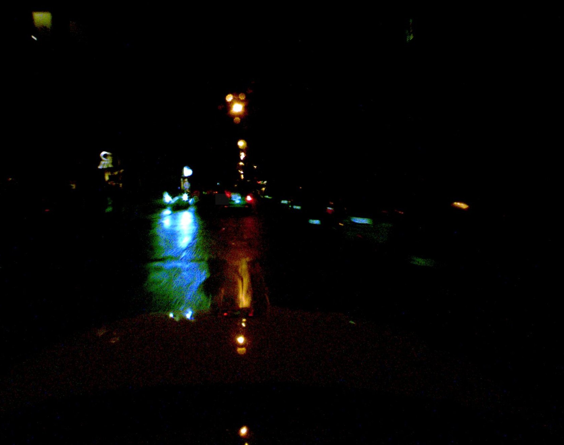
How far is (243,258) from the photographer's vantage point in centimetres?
766

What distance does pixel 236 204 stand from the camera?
18867 mm

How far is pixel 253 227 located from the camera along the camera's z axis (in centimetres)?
1273

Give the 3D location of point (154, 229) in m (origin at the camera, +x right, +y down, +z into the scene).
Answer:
(-4.62, 0.30, 11.51)

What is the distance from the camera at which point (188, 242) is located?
9.05 metres

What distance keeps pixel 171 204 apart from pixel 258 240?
16917 millimetres

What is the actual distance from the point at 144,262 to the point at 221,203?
12.2 m

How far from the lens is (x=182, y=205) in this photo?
24915 millimetres

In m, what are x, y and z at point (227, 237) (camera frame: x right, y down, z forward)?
(-1.74, 0.47, 10.40)

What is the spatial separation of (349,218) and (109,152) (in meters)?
14.9

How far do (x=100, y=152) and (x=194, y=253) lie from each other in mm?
13058

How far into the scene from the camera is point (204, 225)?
13.3 metres

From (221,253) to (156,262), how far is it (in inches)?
59.9

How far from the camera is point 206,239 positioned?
377 inches

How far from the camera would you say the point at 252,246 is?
29.1 feet

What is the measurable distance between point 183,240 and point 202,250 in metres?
1.37

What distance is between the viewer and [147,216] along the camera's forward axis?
16.6m

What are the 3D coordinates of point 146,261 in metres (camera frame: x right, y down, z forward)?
(-2.92, 0.85, 6.89)
